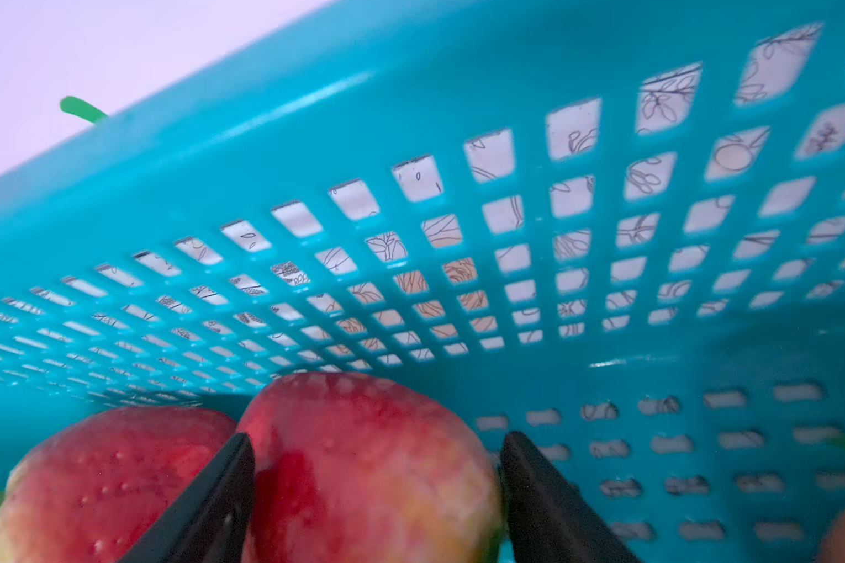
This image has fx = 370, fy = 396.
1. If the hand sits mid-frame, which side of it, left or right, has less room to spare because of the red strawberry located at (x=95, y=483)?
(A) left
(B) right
(A) left
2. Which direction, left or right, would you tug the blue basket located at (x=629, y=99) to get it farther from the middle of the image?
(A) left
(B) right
(B) right
